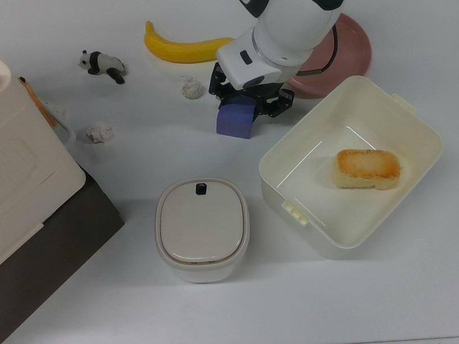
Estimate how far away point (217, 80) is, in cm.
81.8
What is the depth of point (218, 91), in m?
0.854
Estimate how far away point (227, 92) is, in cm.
84.0
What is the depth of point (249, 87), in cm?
77.1
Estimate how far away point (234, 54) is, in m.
0.698
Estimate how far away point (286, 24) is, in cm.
62.3
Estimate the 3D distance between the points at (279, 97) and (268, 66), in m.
0.139
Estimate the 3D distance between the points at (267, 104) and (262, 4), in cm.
25.1
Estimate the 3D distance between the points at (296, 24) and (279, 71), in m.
0.099
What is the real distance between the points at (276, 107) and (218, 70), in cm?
11.7
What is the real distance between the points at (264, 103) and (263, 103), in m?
0.010
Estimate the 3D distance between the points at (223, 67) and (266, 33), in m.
0.078
